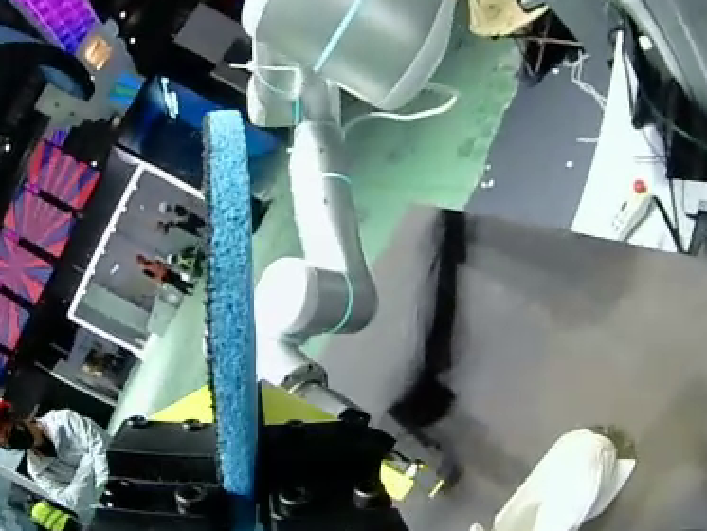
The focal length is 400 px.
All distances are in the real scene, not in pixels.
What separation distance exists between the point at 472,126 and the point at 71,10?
5.864 meters

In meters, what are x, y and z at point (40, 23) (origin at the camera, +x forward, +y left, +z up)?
(3.600, 4.240, 3.463)

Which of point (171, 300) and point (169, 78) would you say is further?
point (171, 300)

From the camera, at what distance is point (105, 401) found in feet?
20.182

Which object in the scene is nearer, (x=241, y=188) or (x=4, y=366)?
(x=241, y=188)

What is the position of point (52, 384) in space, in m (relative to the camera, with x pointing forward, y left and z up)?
(5.519, 5.259, -2.314)

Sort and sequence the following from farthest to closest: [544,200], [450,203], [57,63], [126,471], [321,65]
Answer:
[57,63], [450,203], [544,200], [321,65], [126,471]

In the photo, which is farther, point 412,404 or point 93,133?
point 93,133

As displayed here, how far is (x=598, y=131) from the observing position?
1.428 metres

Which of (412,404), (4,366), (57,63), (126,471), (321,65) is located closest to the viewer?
(126,471)

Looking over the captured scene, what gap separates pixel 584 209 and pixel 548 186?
0.911 meters

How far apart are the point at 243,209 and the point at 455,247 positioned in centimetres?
76.9

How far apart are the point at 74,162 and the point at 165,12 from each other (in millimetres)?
2940

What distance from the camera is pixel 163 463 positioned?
6.9 cm

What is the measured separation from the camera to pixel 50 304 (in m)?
5.514

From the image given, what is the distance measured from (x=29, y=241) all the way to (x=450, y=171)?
21.619 ft

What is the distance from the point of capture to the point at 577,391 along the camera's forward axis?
0.447 meters

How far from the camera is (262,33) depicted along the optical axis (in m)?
0.299

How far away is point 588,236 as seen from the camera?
53.5cm

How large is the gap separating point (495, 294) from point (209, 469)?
644mm

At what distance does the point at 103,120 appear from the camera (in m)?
5.321

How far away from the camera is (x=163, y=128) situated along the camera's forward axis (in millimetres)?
5810

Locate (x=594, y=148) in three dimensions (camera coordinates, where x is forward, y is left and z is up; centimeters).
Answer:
(142.1, -104.4, 44.7)
